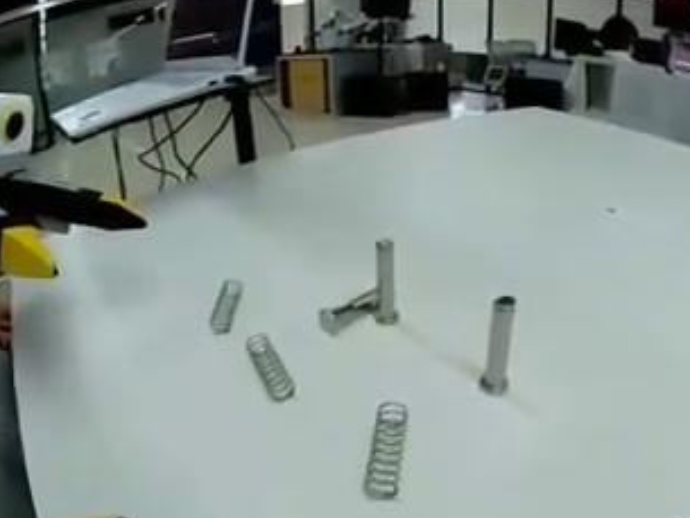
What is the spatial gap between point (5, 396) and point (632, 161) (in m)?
0.879

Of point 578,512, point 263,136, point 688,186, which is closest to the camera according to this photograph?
point 578,512

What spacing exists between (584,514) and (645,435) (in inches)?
2.65

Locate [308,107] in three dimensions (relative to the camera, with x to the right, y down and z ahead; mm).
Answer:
(-423, -1701, 5189)

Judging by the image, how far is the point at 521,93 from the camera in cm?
426.8

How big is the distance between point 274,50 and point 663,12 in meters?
4.524

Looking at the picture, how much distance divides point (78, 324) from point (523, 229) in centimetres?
41.8

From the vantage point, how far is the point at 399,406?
25.0 centimetres

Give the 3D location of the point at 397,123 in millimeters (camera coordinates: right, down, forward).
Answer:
(483, -1332, 4540)

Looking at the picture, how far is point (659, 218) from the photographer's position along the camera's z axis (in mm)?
472

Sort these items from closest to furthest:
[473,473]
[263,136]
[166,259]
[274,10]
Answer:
[473,473], [166,259], [263,136], [274,10]

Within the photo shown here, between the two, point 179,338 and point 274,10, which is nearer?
point 179,338

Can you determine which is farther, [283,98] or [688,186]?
[283,98]

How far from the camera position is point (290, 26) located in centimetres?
581.1

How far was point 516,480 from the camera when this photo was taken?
19.7 centimetres

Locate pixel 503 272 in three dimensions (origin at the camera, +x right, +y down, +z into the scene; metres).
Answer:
(0.128, 0.009, 0.376)

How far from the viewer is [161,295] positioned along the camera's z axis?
38.5cm

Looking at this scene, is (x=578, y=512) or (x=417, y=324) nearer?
(x=578, y=512)

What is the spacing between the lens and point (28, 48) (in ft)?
15.833

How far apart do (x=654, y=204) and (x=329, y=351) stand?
1.541 feet

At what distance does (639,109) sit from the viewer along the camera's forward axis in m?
1.056

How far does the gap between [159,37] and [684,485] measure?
6651 mm

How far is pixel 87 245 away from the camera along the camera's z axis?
1.686 feet
